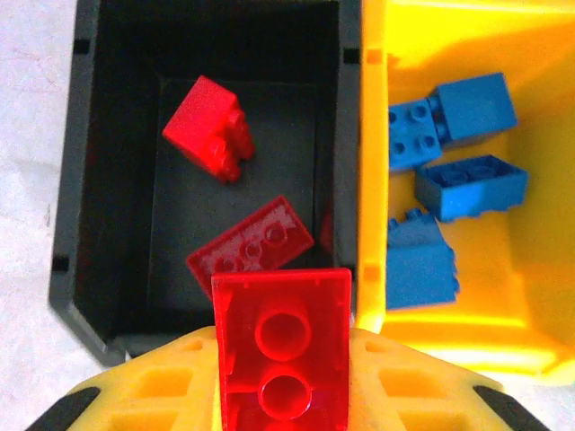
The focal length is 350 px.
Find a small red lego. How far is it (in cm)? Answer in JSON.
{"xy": [272, 237], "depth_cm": 19.2}
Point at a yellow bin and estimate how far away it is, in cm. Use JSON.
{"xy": [509, 323], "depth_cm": 19.9}
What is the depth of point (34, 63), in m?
0.225
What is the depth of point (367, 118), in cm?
14.3
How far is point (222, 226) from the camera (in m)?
0.215
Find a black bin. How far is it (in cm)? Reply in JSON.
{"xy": [138, 206], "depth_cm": 20.0}
